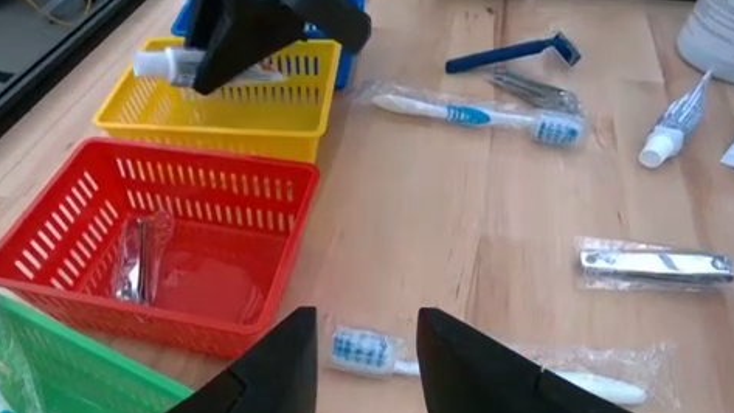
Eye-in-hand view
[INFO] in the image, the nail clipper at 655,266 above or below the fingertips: above
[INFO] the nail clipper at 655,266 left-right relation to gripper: right
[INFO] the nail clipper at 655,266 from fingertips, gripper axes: right by 183 millimetres, then down by 54 millimetres, then forward by 174 millimetres
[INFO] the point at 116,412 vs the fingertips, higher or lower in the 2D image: lower
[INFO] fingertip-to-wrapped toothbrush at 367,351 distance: 153 millimetres
